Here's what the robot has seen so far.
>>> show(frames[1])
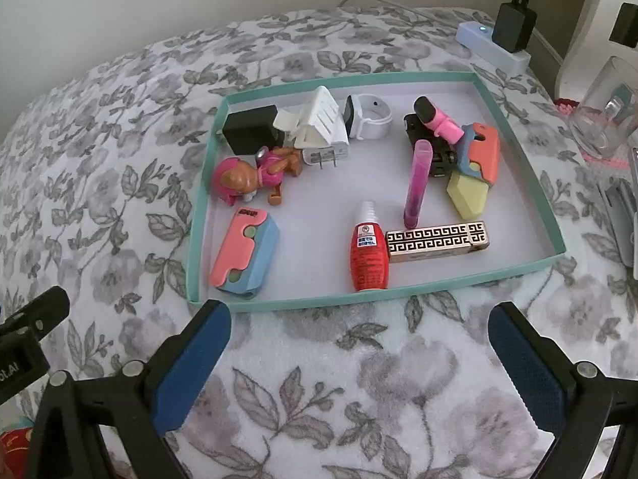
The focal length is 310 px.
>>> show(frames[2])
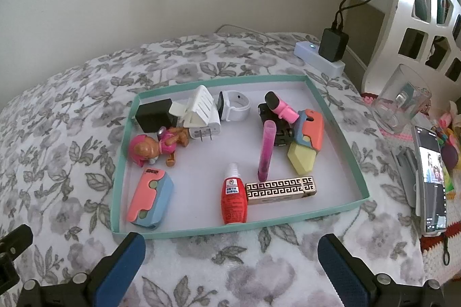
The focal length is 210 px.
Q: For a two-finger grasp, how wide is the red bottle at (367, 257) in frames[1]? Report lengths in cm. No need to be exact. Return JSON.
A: {"result_cm": 3}
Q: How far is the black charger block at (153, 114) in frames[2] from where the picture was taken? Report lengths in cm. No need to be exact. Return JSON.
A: {"result_cm": 26}
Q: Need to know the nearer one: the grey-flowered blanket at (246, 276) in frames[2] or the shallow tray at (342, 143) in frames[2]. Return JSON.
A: {"result": "grey-flowered blanket"}
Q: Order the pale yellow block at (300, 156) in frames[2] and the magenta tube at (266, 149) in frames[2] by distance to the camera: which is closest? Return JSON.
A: {"result": "magenta tube"}
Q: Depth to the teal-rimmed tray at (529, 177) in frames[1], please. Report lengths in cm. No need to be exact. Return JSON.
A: {"result_cm": 25}
